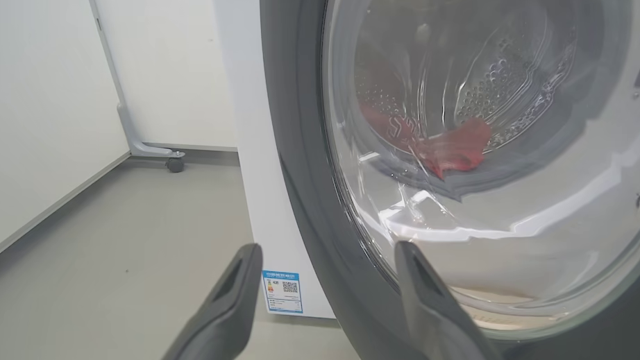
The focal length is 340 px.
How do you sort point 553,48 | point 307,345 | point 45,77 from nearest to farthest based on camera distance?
point 553,48
point 307,345
point 45,77

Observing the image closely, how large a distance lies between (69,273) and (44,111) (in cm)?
41.2

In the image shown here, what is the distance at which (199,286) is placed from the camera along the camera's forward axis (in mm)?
704

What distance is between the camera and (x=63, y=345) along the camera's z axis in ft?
1.913

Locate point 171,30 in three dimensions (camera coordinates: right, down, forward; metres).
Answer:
(-0.426, -0.425, 0.973)

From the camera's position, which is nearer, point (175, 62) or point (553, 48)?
point (553, 48)

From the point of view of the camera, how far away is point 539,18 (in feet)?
1.217

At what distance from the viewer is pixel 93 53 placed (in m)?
0.979

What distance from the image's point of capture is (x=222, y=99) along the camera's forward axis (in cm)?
105.8

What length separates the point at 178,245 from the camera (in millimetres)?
823

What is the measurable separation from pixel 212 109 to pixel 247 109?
2.376 ft

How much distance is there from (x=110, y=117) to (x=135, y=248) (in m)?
0.490

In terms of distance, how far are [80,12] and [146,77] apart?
23.0 cm

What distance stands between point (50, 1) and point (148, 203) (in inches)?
22.23

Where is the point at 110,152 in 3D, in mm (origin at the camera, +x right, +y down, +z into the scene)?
(-672, -87, 1081)

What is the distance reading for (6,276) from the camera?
2.414ft

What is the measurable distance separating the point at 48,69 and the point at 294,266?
32.22 inches

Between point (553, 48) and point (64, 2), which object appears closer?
point (553, 48)

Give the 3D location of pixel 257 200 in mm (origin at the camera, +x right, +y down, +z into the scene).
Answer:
(-89, 31, 481)

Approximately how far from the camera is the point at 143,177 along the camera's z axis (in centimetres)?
113.9

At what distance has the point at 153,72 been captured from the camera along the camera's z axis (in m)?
1.044

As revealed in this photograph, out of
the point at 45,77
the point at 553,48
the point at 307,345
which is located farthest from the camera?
the point at 45,77

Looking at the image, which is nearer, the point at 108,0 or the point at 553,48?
the point at 553,48
